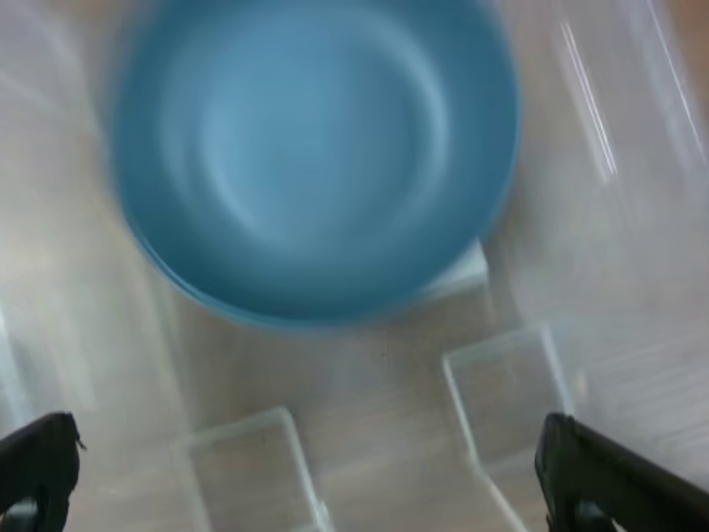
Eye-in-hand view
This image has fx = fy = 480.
So how far away from us is the spot at (201, 212) in this picture? Measure in cm.
Answer:
27.0 centimeters
Let me know the depth of the spot at (387, 56). Measure in cm.
Answer:
28.9 centimeters
Let me know the depth of the spot at (485, 447). Measure in cm.
Answer:
29.9 centimeters
